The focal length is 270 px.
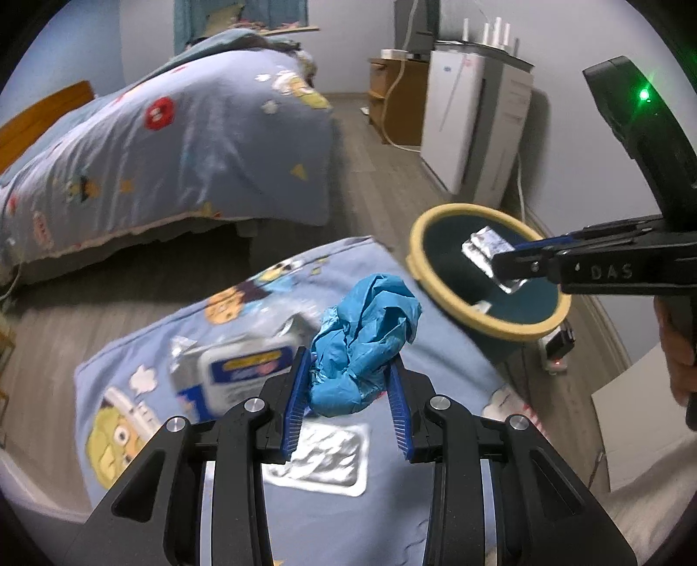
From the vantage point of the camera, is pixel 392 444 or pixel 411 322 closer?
pixel 411 322

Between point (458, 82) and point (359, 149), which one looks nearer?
point (458, 82)

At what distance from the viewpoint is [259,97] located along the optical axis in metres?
0.38

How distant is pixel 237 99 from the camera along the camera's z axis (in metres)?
0.37

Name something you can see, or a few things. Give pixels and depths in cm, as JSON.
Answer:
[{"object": "blue glove", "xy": [362, 344], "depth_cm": 10.7}]

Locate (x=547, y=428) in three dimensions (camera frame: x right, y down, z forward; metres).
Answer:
(0.419, 0.297, 0.390)

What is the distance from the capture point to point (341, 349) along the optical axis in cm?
11.1

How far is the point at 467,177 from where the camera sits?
80.5cm

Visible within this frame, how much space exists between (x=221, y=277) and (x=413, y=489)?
65.4 centimetres

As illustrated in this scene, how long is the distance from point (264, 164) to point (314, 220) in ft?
0.53

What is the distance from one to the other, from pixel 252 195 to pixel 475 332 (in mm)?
451

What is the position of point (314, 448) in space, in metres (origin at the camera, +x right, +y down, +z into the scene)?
(-0.031, 0.147, 0.213)

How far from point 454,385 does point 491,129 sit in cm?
81.4

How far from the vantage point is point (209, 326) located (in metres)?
0.30

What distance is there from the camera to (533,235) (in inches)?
14.69

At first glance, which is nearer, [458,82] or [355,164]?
[458,82]

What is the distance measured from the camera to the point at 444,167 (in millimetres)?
889

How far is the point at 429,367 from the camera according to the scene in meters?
0.26
